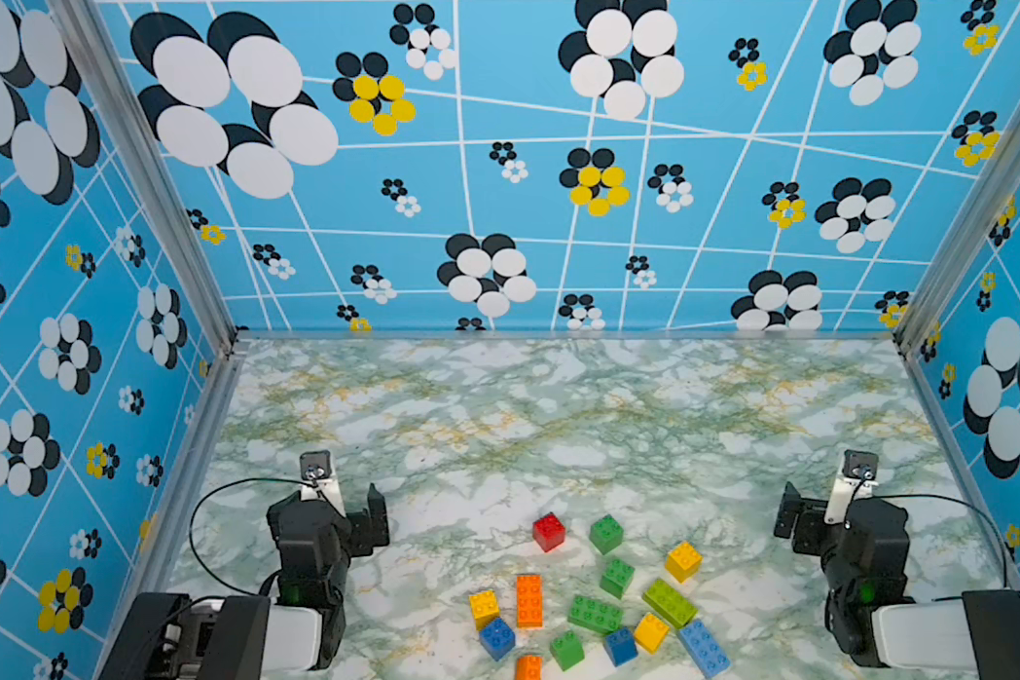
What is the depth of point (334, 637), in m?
0.718
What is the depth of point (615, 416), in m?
1.128
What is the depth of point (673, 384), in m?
1.166
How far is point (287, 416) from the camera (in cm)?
112.4
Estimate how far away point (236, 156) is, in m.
1.014
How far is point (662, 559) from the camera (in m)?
0.956
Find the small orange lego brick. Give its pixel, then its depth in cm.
(528, 674), 84.7 cm
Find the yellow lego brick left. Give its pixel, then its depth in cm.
(485, 608), 88.4 cm
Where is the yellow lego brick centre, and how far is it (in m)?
(651, 632), 0.881 m
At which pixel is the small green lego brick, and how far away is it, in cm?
(567, 648), 87.2 cm
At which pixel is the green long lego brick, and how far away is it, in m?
(589, 613), 0.901 m
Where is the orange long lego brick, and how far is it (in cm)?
(528, 588), 92.3 cm
